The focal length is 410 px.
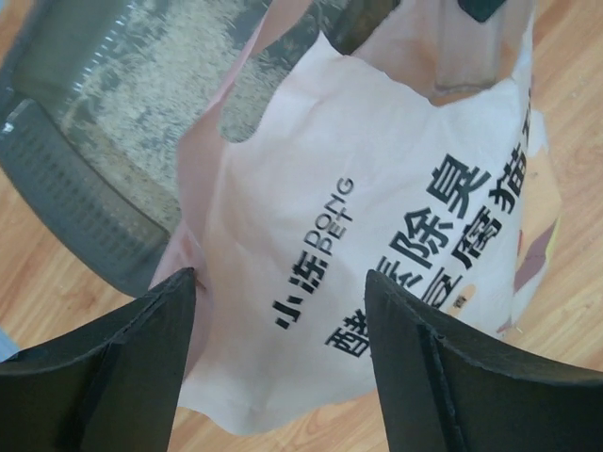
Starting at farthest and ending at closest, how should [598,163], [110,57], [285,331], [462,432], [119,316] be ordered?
[110,57] > [598,163] > [285,331] > [119,316] > [462,432]

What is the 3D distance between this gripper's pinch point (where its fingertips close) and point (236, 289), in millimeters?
33

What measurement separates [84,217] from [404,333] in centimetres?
32.0

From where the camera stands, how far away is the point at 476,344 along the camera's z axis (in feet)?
0.299

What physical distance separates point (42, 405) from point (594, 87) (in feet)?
1.356

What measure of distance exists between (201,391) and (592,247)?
1.103ft

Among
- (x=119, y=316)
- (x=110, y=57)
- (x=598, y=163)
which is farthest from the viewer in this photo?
(x=110, y=57)

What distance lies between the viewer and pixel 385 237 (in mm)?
174

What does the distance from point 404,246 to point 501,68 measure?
0.271 ft

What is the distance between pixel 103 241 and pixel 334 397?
0.813 feet

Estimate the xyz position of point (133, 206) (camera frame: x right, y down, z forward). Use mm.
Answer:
(-143, -16, 338)

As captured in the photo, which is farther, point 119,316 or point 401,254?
point 401,254

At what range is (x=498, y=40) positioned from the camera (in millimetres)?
163

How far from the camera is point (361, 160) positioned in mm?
170

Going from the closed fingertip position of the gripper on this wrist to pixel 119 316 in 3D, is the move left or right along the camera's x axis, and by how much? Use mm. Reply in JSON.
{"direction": "left", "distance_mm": 36}

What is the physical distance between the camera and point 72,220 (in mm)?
343

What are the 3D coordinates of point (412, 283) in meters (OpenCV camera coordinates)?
(0.049, 0.026, 0.184)

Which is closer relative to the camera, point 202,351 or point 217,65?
point 202,351

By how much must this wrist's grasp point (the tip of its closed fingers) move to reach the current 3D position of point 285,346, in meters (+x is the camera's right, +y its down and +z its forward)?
(0.001, 0.032, 0.023)

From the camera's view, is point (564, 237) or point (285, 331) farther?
point (564, 237)

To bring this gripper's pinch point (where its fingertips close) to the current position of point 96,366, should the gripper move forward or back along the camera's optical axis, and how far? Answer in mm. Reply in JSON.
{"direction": "back", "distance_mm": 80}

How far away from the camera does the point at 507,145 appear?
0.177 m

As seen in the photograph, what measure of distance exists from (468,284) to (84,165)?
1.028ft

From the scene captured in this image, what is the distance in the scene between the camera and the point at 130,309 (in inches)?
4.00

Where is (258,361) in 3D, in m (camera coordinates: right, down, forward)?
(-0.018, 0.057, 0.172)

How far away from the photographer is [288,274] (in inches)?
6.68

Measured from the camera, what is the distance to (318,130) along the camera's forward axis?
177mm
